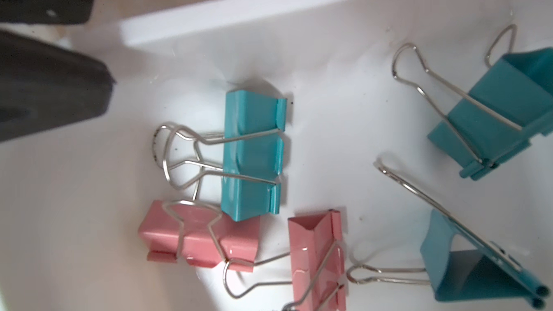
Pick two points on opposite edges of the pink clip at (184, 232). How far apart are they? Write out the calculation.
Real size ≈ 5.6 cm
Opposite edges: (139, 227), (258, 242)
Apparent size = √((258 - 139)² + (242 - 227)²) = 120 px
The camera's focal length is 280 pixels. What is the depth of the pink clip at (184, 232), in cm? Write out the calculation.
Distance from the camera = focal length · real size / apparent size = 280 · 5.6 / 120 = 13.1 cm
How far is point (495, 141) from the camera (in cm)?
11.0
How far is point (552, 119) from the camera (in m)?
0.091
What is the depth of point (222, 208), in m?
0.126
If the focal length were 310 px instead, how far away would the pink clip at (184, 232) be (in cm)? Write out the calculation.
Distance from the camera = focal length · real size / apparent size = 310 · 5.6 / 120 = 14.5 cm
